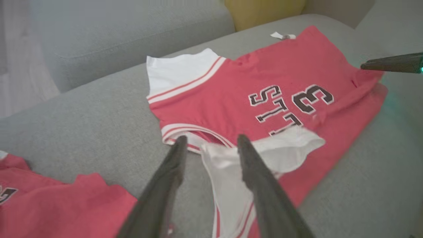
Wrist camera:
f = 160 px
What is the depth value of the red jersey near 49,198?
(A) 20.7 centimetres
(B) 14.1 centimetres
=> B
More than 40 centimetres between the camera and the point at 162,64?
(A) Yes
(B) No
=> B
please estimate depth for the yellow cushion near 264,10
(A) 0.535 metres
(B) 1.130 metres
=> A
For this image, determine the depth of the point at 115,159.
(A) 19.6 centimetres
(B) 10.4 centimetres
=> A
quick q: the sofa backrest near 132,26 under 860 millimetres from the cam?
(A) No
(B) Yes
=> B
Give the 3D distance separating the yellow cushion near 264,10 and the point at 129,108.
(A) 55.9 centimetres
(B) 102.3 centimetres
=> A
